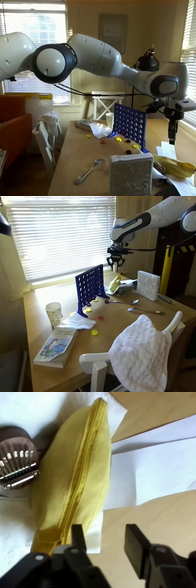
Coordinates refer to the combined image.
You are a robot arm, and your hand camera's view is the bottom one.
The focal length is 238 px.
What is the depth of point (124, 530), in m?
0.36
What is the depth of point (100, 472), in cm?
24.4
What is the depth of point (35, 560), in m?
0.12
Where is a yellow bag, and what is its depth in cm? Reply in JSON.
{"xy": [71, 473], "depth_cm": 23.6}
